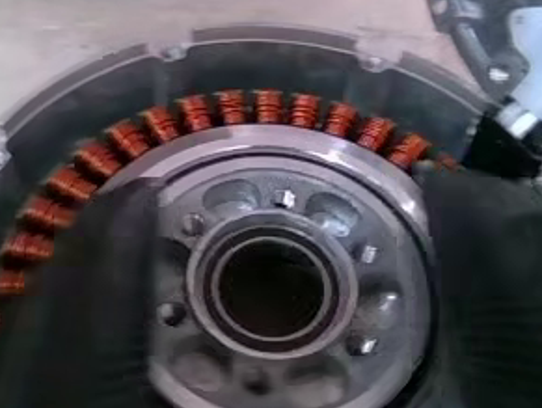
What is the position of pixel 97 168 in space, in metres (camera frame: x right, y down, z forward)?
(-0.027, -0.006, 0.114)

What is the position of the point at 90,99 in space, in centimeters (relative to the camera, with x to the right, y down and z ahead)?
(-2.9, -1.7, 11.5)

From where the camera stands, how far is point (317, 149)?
0.405 ft

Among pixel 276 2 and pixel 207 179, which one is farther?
pixel 276 2

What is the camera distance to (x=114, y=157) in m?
0.118

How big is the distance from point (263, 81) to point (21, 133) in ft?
0.135

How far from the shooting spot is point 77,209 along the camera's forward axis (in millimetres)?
106

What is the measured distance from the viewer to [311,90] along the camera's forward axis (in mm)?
122

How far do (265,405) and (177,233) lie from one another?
0.029m

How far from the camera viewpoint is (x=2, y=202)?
0.105m

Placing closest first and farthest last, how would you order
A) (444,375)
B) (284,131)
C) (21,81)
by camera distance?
(444,375) < (284,131) < (21,81)

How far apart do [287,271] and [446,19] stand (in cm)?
4.8

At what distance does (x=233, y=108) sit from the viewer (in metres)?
0.122

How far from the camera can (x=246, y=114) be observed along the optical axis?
122 mm

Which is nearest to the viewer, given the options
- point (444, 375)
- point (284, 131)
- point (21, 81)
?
point (444, 375)

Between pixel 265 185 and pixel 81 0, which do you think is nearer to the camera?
pixel 265 185

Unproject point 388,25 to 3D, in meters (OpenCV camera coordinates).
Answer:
(0.026, -0.041, 0.164)

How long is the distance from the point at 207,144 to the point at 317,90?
0.81 inches

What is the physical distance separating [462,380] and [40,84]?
4.04 inches

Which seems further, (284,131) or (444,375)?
(284,131)

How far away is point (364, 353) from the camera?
4.04 inches

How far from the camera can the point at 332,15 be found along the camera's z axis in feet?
0.543
